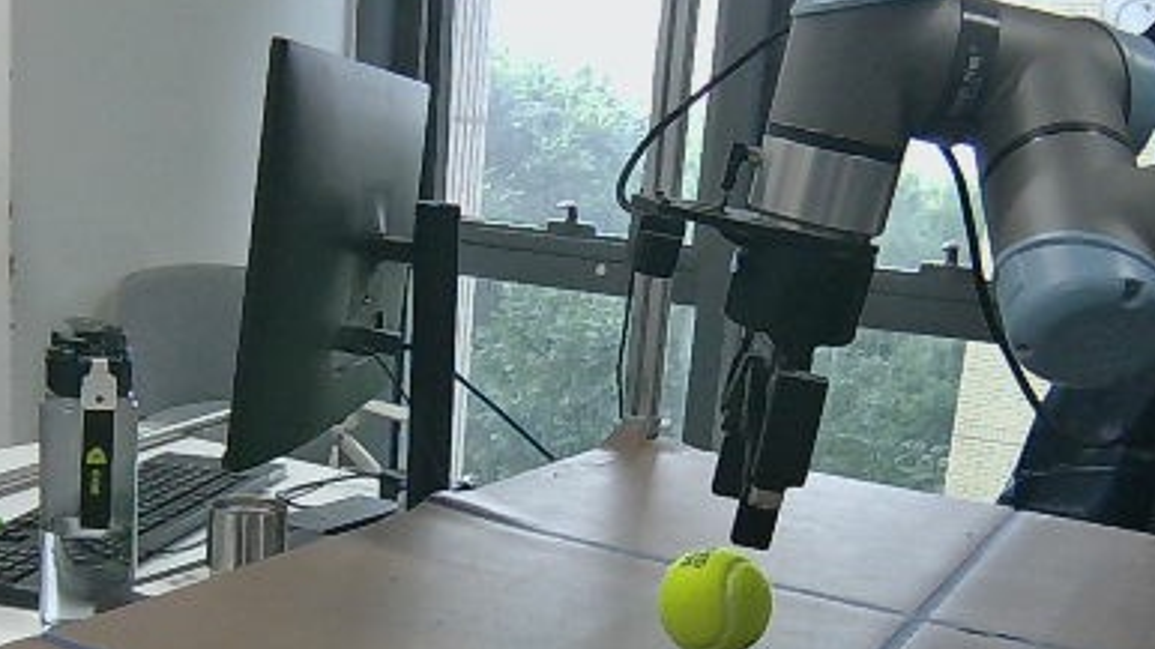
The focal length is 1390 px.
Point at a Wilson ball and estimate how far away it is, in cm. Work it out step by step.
Position in the image: (713, 599)
Edges: (659, 604), (770, 604)
Span in the image = 770 − 659 = 111 px
Physical span ≈ 6.5 cm
Depth = focal length × physical span / span in the image = 1390 × 6.5 / 111 = 81.4 cm
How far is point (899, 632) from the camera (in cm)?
91.9
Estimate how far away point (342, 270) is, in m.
1.204
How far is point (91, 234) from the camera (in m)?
2.420
